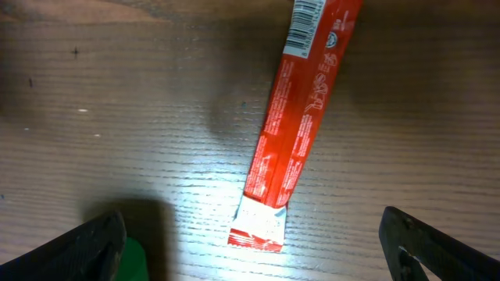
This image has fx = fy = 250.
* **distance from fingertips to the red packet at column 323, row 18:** 109 mm
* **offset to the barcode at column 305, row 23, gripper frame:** Right by 29 mm / up by 72 mm / forward by 70 mm
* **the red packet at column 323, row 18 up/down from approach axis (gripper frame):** Up by 74 mm
